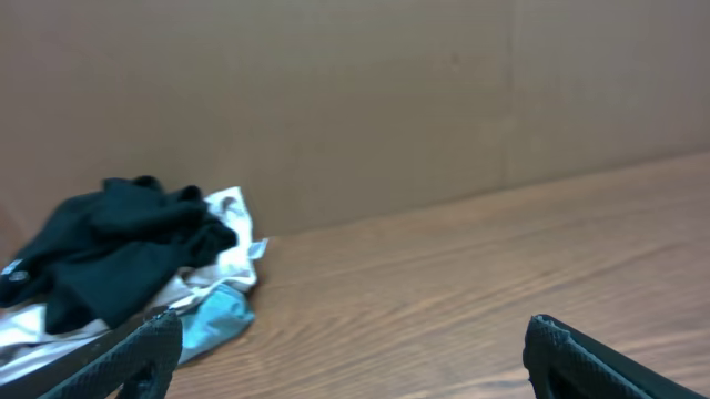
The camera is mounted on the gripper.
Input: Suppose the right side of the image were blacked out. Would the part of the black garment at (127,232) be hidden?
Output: No
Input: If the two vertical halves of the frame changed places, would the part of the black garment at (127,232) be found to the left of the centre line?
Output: No
